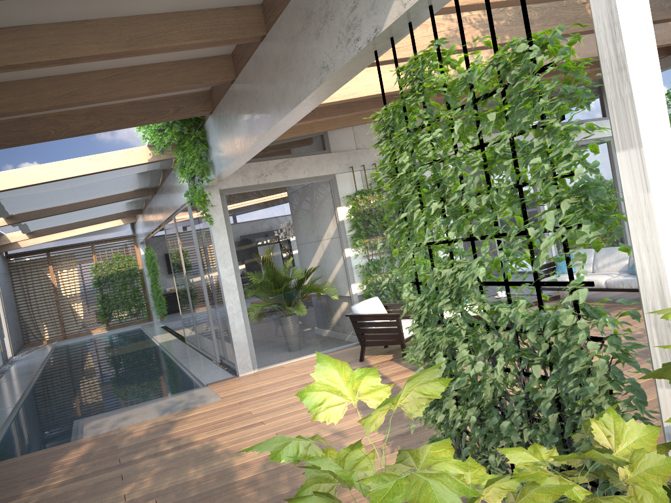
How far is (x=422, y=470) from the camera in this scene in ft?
3.16

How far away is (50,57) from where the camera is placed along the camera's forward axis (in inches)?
163

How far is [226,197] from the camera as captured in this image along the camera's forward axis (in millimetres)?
8304

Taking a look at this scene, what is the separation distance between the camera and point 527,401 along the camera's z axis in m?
2.63

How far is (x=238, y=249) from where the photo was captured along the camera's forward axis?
8.34 meters

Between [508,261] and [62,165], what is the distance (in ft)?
25.9

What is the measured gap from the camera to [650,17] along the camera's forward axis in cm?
188

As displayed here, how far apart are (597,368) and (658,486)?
3.44 ft

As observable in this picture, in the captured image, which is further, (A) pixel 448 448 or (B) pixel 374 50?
(B) pixel 374 50

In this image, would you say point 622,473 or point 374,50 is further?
point 374,50

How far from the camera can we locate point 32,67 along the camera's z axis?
13.7ft

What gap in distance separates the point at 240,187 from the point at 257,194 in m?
0.27

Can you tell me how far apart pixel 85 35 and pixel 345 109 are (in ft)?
12.6

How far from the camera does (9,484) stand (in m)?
5.30

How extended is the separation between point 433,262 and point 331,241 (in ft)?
19.0

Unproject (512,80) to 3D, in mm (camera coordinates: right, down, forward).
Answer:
(721, -697, 2373)

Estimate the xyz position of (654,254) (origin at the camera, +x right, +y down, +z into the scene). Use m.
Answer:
(1.04, 0.01, 1.90)

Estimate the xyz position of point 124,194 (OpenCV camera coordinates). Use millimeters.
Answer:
(-4690, -1276, 12937)

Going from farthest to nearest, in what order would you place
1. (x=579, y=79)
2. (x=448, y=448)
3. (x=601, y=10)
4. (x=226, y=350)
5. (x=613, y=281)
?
(x=226, y=350) → (x=613, y=281) → (x=579, y=79) → (x=601, y=10) → (x=448, y=448)

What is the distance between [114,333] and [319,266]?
12.9 metres

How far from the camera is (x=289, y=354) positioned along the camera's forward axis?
855 cm

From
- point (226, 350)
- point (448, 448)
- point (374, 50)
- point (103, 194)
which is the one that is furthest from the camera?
point (103, 194)

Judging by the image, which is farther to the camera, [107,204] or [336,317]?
[107,204]
